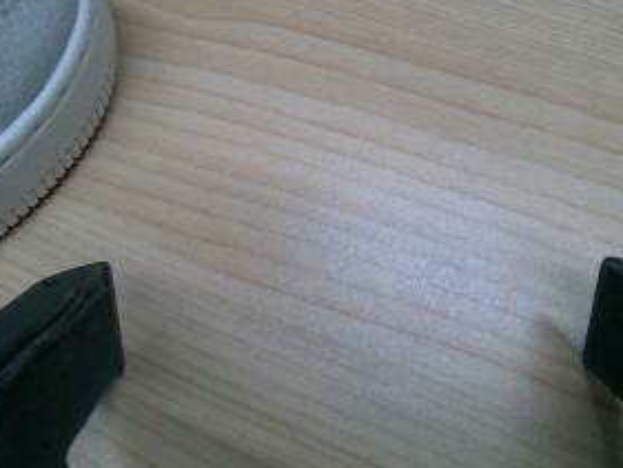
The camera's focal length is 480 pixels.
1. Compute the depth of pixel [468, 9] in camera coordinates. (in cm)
Somewhere near 14.5 cm.
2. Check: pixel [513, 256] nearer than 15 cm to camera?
Yes
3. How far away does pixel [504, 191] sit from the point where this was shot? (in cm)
About 11.6 cm from the camera.
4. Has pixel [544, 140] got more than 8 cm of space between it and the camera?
Yes
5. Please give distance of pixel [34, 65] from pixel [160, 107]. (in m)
Approximately 0.034 m.
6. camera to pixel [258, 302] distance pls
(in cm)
Roughly 10.4 cm.
